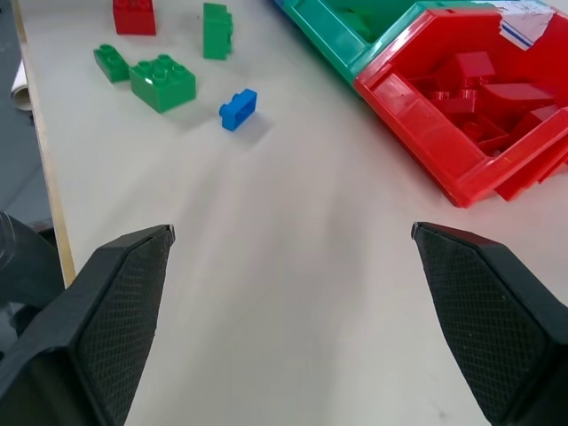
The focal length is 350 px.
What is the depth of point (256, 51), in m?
0.306
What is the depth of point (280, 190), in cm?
21.0
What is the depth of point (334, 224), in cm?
19.9
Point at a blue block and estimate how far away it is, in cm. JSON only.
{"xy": [237, 107], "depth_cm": 23.2}
